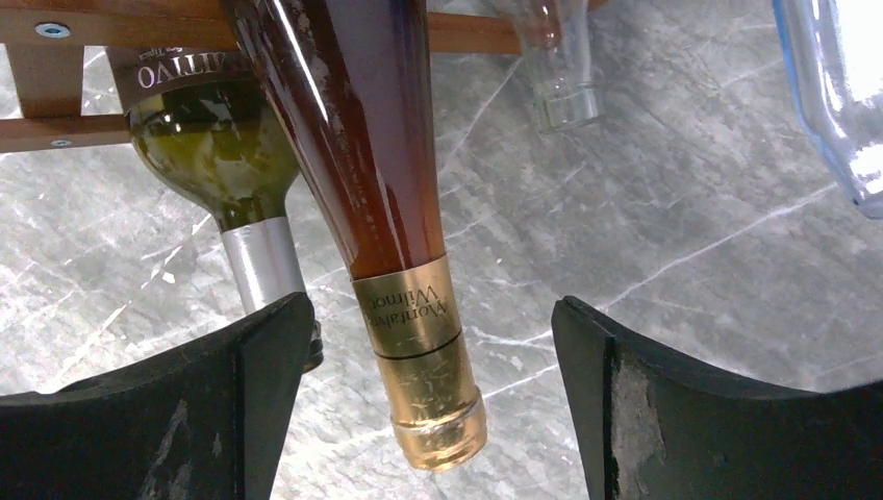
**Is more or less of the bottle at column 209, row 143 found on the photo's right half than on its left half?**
less

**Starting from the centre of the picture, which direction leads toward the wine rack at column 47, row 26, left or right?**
left

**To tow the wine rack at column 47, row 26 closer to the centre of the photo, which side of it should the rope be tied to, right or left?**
right

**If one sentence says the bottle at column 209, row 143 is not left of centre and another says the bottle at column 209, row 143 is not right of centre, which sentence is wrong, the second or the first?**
the first

